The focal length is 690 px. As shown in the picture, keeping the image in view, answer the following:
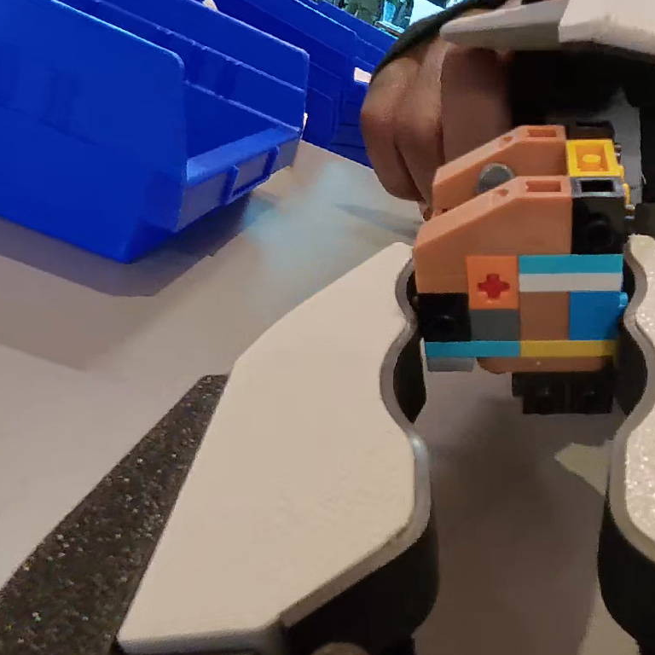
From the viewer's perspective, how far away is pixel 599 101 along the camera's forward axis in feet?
0.59

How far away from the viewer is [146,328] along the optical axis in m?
0.32

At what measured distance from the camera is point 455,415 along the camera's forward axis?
1.067ft

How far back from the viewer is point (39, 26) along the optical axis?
0.31 meters

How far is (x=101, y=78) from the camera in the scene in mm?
314

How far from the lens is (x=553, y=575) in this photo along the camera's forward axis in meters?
0.24

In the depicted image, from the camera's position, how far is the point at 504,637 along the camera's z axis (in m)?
0.21

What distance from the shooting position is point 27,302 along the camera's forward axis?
0.31 m

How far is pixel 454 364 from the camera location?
11.6cm
